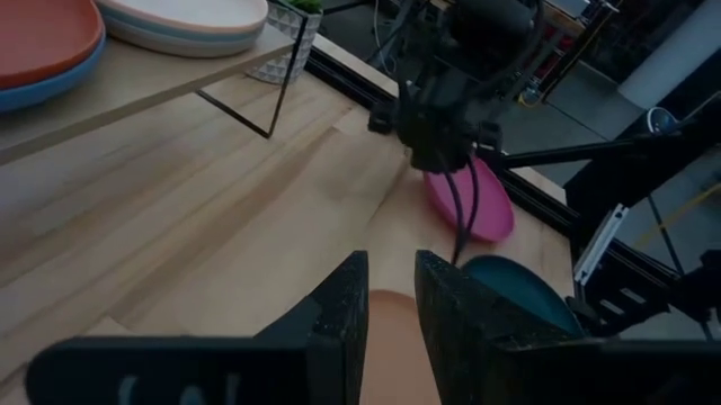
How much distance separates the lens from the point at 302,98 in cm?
64.0

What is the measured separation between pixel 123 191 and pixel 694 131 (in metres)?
0.754

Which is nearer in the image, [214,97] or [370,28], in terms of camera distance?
[214,97]

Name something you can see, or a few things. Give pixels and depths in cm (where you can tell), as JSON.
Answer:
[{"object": "dark teal plate", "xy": [513, 288], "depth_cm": 51.4}, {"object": "magenta plate", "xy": [468, 200]}]

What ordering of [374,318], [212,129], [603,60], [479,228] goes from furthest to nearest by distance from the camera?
[603,60], [479,228], [212,129], [374,318]

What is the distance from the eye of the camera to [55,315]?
0.930 ft

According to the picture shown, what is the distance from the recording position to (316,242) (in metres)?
0.441

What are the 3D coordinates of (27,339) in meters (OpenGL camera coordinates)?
(-0.248, -0.098, -0.267)

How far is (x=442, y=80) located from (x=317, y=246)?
23.3cm

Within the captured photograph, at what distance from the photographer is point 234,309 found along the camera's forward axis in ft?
1.138

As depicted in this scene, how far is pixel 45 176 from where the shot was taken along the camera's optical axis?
0.353 m

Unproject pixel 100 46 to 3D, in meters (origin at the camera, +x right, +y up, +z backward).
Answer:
(-0.174, 0.106, -0.239)

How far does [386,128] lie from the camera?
49.9cm

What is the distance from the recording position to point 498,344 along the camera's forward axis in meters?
0.057

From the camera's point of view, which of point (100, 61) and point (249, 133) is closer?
point (100, 61)

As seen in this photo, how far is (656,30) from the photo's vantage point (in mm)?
3730

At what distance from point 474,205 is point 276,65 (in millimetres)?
396

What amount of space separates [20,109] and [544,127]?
12.719 feet
